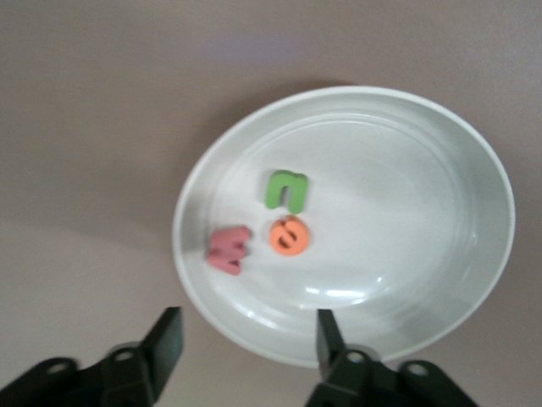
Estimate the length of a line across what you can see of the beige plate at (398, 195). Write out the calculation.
Physical span ≈ 19.4 cm
Edges: (173, 240), (514, 211)
Span in the image = √((514 − 173)² + (240 − 211)²) = 342 px
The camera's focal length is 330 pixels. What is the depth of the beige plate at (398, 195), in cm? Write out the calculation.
Depth = focal length × physical span ÷ span in the image = 330 × 19.4 ÷ 342 = 18.7 cm
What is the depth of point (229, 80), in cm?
18.0
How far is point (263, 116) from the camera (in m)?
0.165
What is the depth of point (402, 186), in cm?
19.8
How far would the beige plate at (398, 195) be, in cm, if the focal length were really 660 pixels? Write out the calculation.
Depth = focal length × physical span ÷ span in the image = 660 × 19.4 ÷ 342 = 37.4 cm
